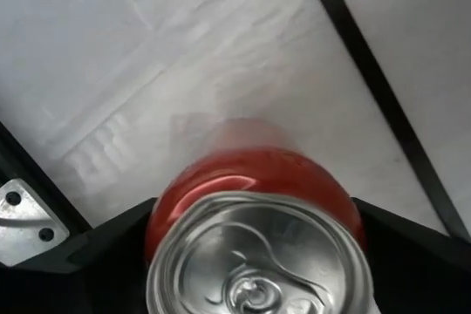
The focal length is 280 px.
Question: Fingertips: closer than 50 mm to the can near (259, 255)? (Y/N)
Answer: Y

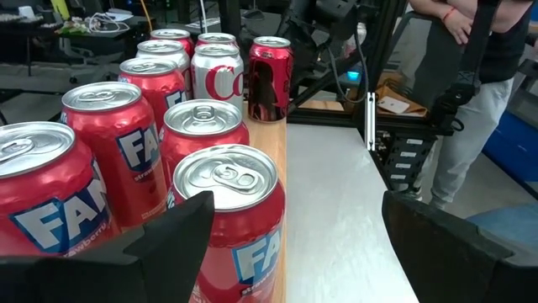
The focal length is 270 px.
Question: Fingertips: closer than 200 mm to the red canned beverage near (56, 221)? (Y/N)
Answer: Y

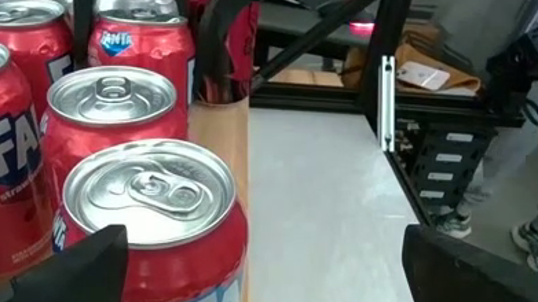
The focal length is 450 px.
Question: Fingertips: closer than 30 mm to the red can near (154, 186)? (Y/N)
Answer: N

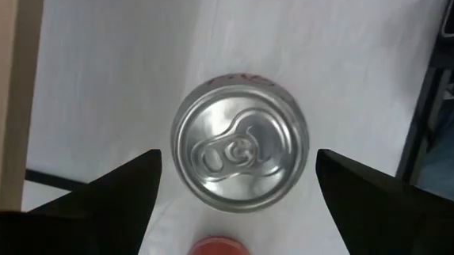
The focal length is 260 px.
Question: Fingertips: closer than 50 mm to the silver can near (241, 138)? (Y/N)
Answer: N

